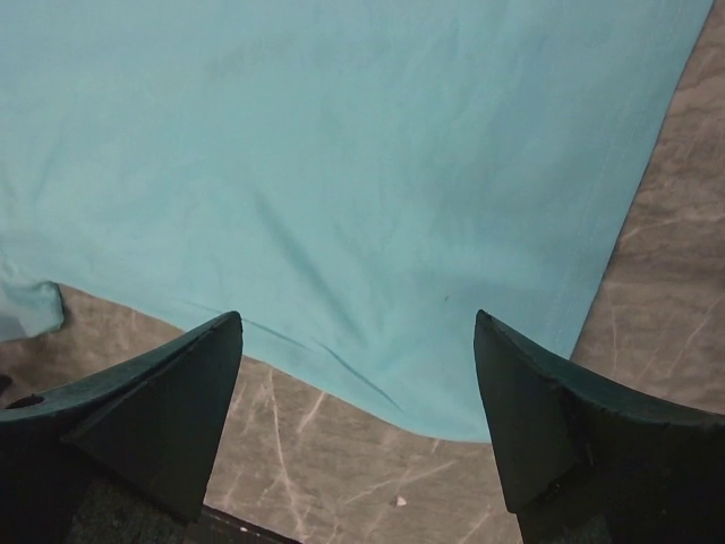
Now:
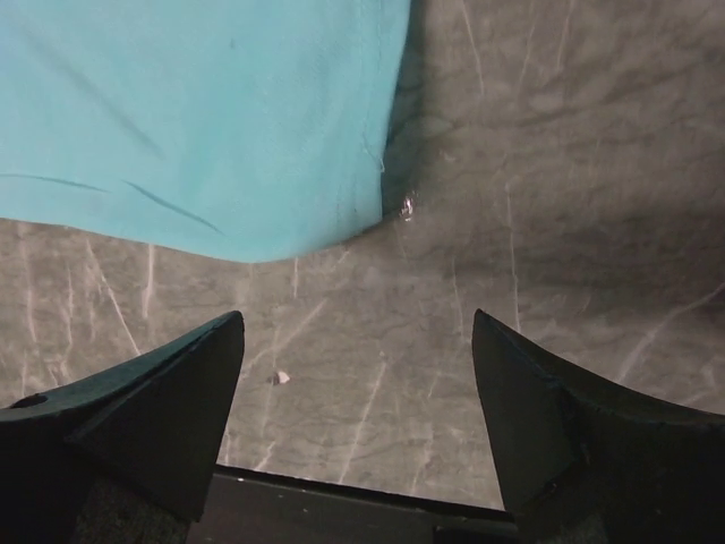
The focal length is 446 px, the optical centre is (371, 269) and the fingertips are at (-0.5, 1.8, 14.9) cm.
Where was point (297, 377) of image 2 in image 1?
[412, 504]
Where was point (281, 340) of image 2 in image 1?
[409, 477]
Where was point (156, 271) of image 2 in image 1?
[322, 405]
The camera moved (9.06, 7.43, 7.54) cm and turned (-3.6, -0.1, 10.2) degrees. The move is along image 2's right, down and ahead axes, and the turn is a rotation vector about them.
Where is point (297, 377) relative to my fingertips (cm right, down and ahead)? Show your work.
Match in image 1: (412, 504)
Lens distortion: small
Without the rotation = (412, 504) rotated by (3.6, 0.1, -10.2) degrees = (449, 459)
Parallax in x = 449 - 297 = 152 px
Pixels from centre = 449 - 371 = 78 px
Depth = (focal length * move right - pixels from centre * move ahead) / parallax = (446 * 9.06 - 78 * 7.54) / 152 = (4040.76 - 588.12) / 152 = 3452.64 / 152 = 22.7 cm
Right of the camera = (x - centre x) * depth / focal length = (297 - 371) * 22.7 / 446 = -3.8 cm
Down from the camera = (y - centre y) * depth / focal length = (377 - 269) * 22.7 / 446 = 5.5 cm
Offset = (right, down, depth) - fingertips = (-3.8, 5.5, 22.7) - (-0.5, 1.8, 14.9) = (-3.3, 3.7, 7.8) cm
Between the fingers? no
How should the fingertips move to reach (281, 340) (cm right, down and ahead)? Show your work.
Match in image 1: (409, 477)
Lens distortion: small
Without the rotation = (409, 477) rotated by (3.6, 0.1, -10.2) degrees = (442, 434)
Parallax in x = 442 - 281 = 161 px
Pixels from centre = 442 - 371 = 71 px
Depth = (focal length * move right - pixels from centre * move ahead) / parallax = (446 * 9.06 - 71 * 7.54) / 161 = (4040.76 - 535.34) / 161 = 3505.42 / 161 = 21.8 cm
Right of the camera = (x - centre x) * depth / focal length = (281 - 371) * 21.8 / 446 = -4.4 cm
Down from the camera = (y - centre y) * depth / focal length = (340 - 269) * 21.8 / 446 = 3.5 cm
Offset = (right, down, depth) - fingertips = (-4.4, 3.5, 21.8) - (-0.5, 1.8, 14.9) = (-3.9, 1.7, 6.9) cm
Between the fingers? no
